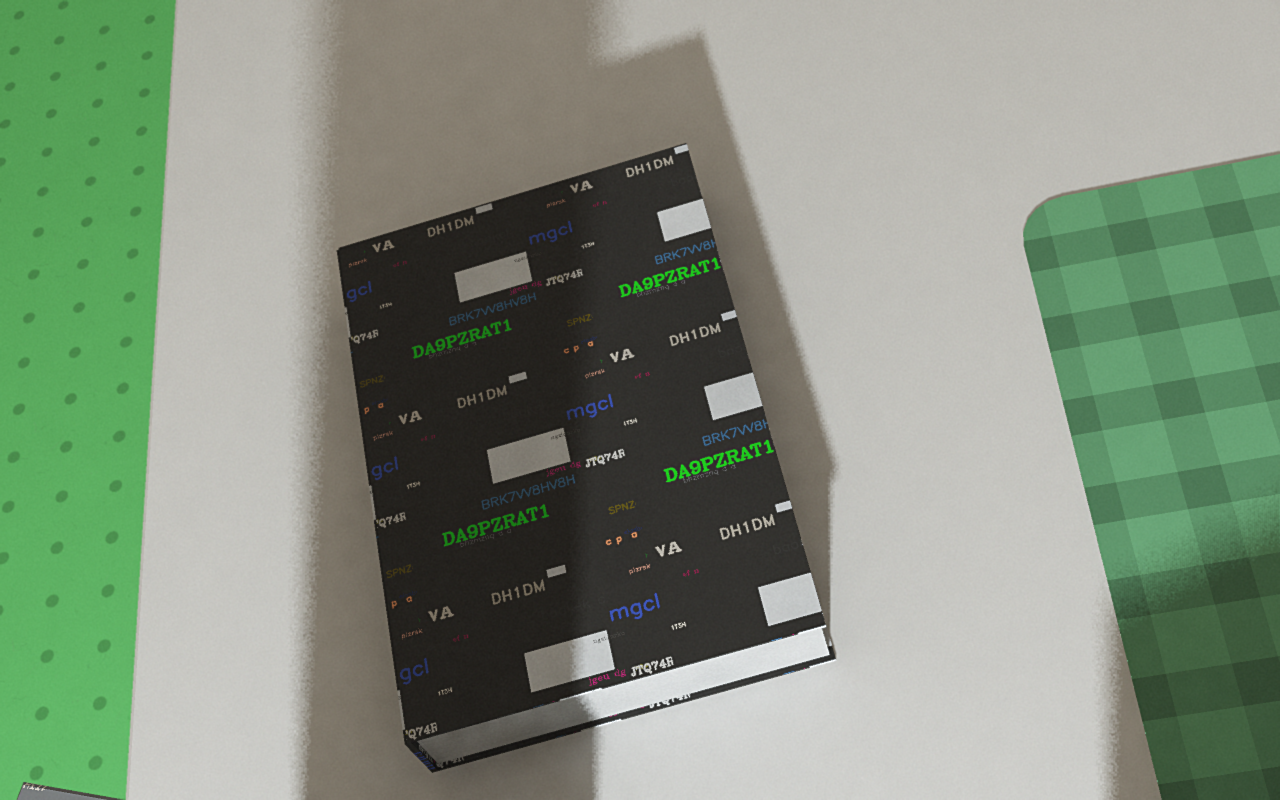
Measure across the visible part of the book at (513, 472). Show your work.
Actual size ≈ 12.7 cm
Edges: (373, 513), (761, 401)
Apparent size = √((761 − 373)² + (513 − 401)²) = 404 px
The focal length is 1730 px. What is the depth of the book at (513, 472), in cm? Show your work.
Depth = focal length × actual size / apparent size = 1730 × 12.7 / 404 = 54.4 cm
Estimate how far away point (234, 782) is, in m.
0.542
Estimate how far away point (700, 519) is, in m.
0.523
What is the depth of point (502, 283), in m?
0.583
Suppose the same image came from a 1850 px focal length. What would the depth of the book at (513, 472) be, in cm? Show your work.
Depth = focal length × actual size / apparent size = 1850 × 12.7 / 404 = 58.2 cm
